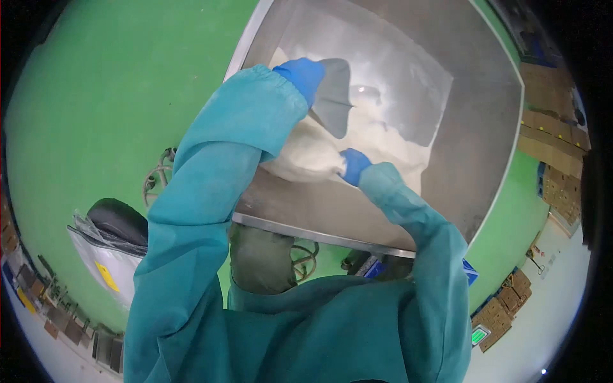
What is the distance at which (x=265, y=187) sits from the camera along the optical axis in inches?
16.79

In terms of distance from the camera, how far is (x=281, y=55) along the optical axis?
1.626ft

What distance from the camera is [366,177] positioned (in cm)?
39.7

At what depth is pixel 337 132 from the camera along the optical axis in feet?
1.12

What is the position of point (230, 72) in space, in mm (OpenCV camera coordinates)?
(-82, -161, 200)

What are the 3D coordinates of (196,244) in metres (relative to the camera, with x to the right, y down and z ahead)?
(-0.116, 0.052, 0.205)

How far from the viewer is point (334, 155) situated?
433mm

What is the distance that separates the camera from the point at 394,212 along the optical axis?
14.90 inches

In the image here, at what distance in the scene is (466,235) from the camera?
0.45 m

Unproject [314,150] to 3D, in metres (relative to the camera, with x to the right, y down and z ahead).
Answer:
(0.041, -0.104, 0.405)

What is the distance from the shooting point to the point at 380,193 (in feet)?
1.27

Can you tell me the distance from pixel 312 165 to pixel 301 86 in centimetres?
18.5

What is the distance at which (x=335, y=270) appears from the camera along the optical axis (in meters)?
1.03
